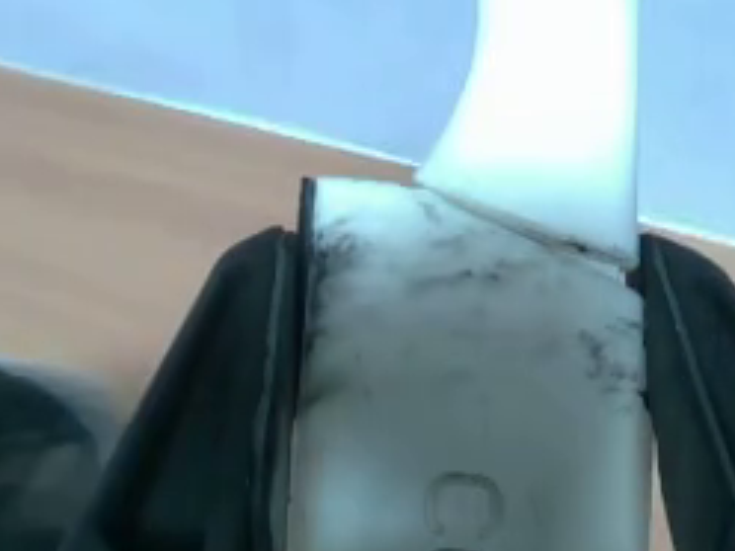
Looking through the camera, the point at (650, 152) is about 0.680 m away.
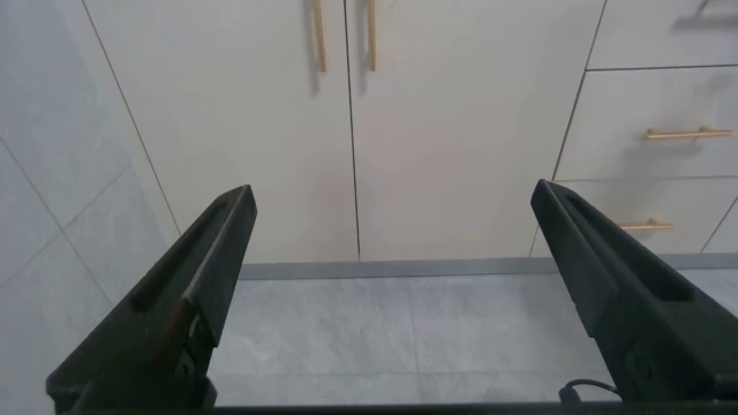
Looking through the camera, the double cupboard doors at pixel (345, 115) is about 0.693 m away.
